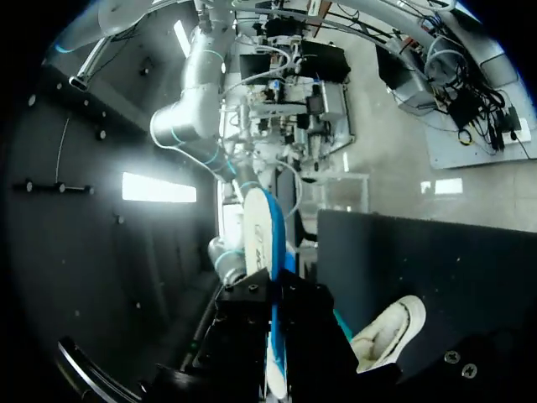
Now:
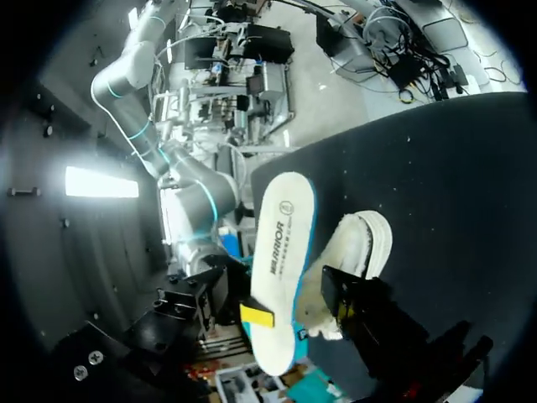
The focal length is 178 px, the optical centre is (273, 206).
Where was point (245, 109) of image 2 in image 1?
[305, 127]
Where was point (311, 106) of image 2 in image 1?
[372, 132]
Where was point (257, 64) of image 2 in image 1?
[315, 82]
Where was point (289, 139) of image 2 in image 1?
[349, 163]
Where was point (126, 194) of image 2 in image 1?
[184, 199]
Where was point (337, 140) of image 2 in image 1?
[405, 229]
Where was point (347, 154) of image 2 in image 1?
[410, 245]
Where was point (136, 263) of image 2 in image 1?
[184, 262]
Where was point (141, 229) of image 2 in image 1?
[195, 230]
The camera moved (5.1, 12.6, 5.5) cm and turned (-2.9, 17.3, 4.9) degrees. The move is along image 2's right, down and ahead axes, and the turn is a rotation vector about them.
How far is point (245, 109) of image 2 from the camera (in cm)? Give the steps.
In image 1: (305, 127)
Lens distortion: too large to triangulate
Depth ≈ 213.3 cm
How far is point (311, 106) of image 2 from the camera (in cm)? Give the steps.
In image 1: (372, 132)
Lens distortion: too large to triangulate
Depth ≈ 141.3 cm
